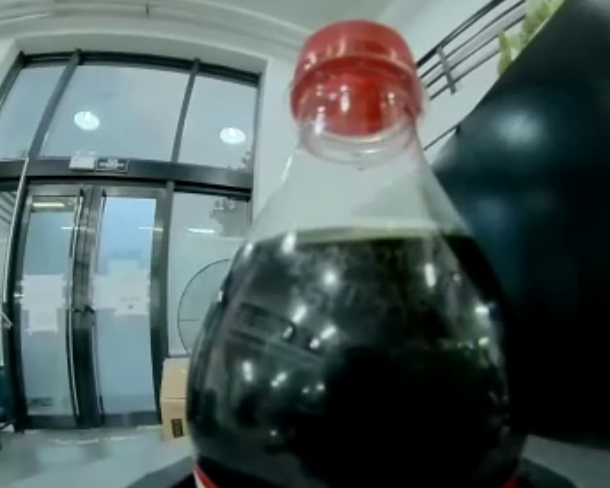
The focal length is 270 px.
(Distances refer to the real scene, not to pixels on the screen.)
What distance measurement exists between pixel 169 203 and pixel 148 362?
1702 millimetres

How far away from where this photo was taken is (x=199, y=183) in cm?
308.9

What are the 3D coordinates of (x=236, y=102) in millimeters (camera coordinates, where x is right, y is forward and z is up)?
(-949, 3593, 1942)

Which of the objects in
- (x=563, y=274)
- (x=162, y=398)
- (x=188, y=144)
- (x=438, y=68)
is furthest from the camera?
(x=188, y=144)

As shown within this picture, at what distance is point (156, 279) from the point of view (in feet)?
8.805

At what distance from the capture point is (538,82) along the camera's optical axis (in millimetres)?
168

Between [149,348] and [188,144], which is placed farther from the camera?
[188,144]

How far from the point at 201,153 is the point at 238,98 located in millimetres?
1036

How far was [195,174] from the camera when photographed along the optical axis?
121.50 inches

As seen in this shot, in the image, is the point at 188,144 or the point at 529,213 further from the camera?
the point at 188,144

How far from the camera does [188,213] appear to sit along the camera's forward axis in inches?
118.33

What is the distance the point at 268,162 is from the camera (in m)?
3.235

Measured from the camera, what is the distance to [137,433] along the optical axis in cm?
198.8

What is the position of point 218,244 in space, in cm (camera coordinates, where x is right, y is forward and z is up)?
(-97.0, 304.6, 1.5)

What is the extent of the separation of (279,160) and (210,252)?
1347 millimetres

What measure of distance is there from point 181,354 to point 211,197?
1.756 m

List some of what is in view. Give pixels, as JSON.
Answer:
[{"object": "bottle", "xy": [351, 439]}]

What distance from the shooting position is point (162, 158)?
299.1cm
